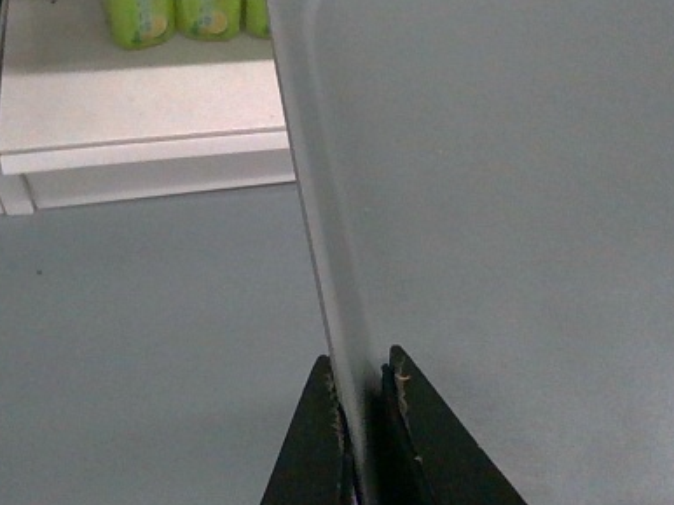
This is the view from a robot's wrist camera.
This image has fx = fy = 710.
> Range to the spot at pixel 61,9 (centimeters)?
107 cm
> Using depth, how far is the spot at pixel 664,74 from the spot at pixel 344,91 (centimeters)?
6 cm
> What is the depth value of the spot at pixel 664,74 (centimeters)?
14 cm
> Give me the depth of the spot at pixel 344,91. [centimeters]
13 cm
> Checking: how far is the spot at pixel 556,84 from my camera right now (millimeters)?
134 mm
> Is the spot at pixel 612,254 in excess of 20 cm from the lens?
Nope
